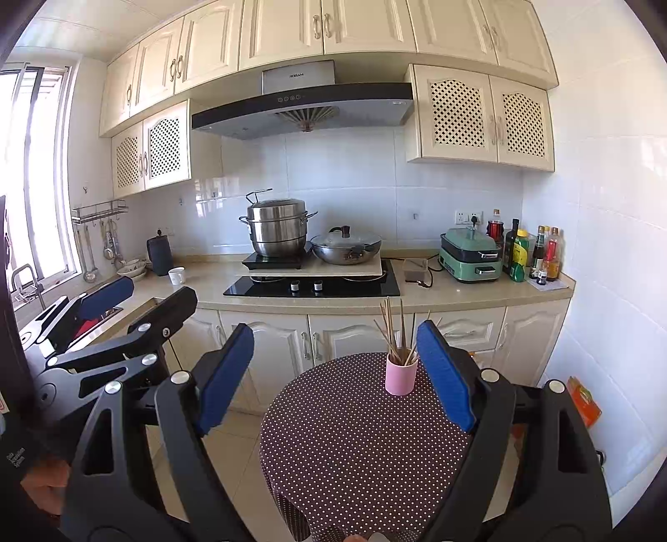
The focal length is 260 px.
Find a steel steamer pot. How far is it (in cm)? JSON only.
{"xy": [276, 222], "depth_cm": 107.7}
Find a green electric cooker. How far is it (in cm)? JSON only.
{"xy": [471, 254], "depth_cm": 95.7}
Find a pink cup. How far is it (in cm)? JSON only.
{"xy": [399, 379], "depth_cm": 57.3}
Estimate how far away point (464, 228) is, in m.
1.227
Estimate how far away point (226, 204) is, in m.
1.467
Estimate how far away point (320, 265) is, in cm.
111.7
